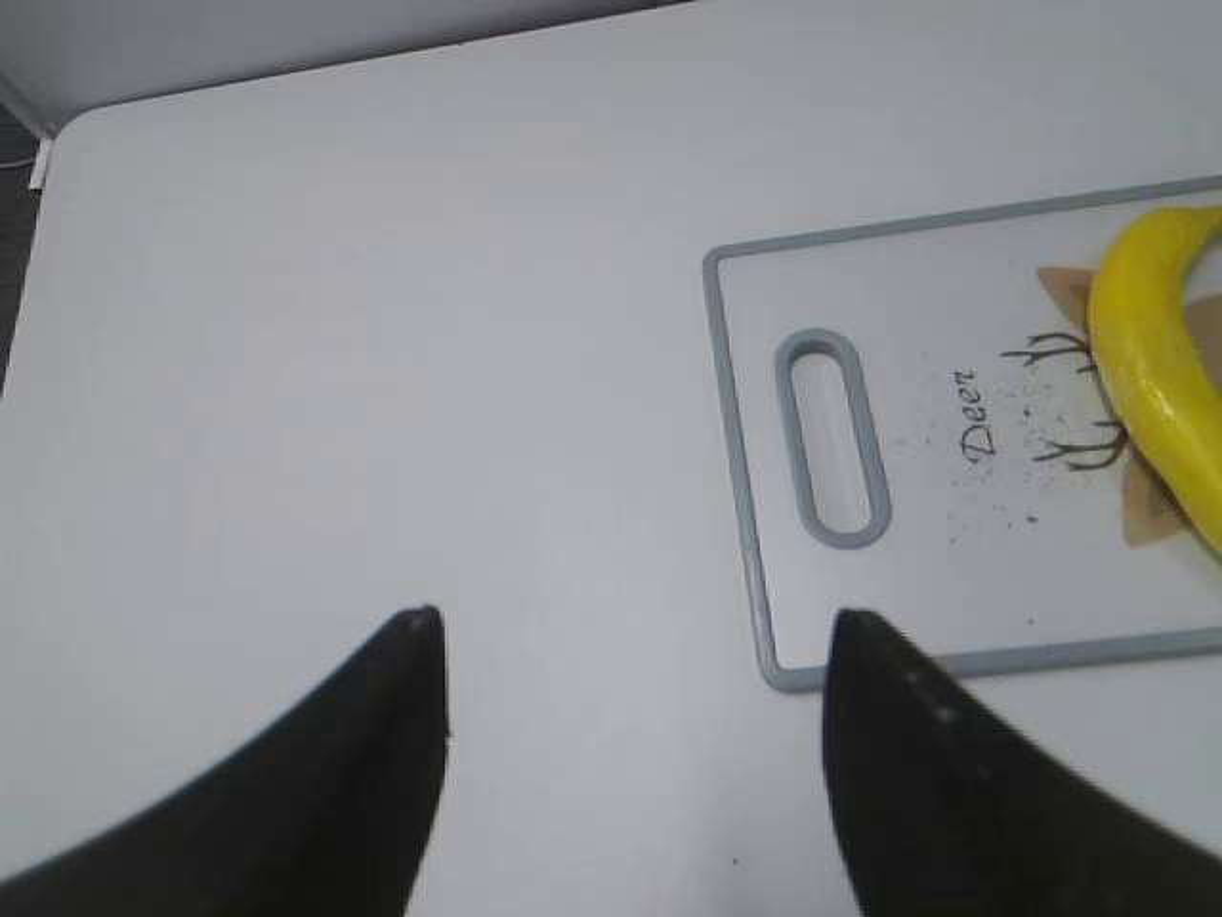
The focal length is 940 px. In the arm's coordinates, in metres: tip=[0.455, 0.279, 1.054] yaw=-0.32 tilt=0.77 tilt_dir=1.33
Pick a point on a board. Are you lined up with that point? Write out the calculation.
Board: pixel (936, 469)
Going straight down, the gripper lands at: (674, 792)
Gap right in the image ≈ 0.119 m
Gap up in the image ≈ 0.135 m
Image right, in the arm's axes = (cos(yaw), sin(yaw)) = (cos(-0.32), sin(-0.32)) = (0.949, -0.315)
Image up, in the arm's axes = (-sin(yaw), cos(yaw)) = (0.315, 0.949)
Move = gap right × image right + gap up × image up = 0.119 × (0.949, -0.315) + 0.135 × (0.315, 0.949) = (0.155, 0.091) m
New position = tip + move = (0.455, 0.279) + (0.155, 0.091) = (0.610, 0.370) m
Distance to move = √(0.155² + 0.091²) = 0.180 m
Lined up (within 0.02 m)? 0.180 ≥ 0.02, so no
